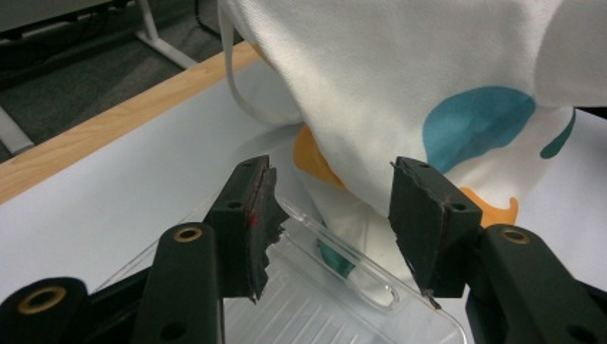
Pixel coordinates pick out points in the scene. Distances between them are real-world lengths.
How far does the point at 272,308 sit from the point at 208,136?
194mm

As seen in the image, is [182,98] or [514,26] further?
[182,98]

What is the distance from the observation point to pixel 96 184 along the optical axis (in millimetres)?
289

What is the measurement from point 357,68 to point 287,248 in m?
0.164

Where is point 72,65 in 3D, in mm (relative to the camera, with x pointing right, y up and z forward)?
(-1108, 513, 1476)

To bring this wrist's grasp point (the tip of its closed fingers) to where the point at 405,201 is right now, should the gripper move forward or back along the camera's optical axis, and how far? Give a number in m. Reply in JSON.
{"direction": "back", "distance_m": 0.019}

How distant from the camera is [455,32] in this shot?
0.459 feet

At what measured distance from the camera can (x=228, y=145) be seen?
0.330 m

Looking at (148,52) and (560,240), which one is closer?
(560,240)

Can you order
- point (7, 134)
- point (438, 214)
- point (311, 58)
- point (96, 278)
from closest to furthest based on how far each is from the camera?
point (438, 214)
point (311, 58)
point (96, 278)
point (7, 134)

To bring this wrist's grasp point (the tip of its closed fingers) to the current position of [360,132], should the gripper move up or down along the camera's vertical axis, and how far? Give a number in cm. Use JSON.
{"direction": "up", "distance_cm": 2.7}

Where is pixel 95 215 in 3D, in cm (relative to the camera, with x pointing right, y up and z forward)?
(-18.0, -3.8, 26.7)

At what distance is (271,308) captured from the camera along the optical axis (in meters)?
0.226

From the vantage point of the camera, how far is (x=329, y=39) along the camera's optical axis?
132 mm

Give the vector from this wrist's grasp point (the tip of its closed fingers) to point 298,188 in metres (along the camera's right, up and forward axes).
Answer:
(-0.015, -0.008, 0.185)

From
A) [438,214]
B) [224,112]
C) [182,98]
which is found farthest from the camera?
[182,98]

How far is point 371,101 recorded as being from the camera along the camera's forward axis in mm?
153

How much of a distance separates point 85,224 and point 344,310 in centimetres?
22.5

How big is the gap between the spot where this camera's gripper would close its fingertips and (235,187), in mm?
39

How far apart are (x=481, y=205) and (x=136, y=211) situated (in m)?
0.278

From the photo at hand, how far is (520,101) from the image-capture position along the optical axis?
168 mm

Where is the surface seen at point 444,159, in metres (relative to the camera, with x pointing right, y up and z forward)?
(0.086, 0.008, 0.188)

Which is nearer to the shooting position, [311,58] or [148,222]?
[311,58]

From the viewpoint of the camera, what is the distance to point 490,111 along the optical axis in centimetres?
17.4

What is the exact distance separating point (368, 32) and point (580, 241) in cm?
28.8

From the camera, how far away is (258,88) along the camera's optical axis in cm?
39.9

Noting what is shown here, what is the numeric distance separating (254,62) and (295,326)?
349 mm
